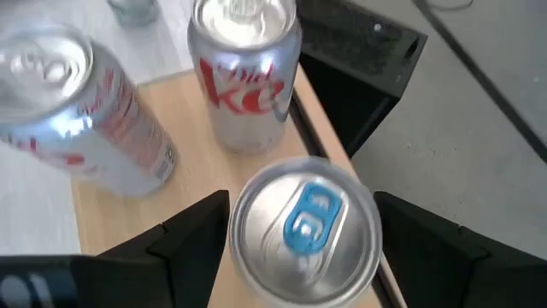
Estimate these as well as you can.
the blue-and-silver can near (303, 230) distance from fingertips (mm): 24
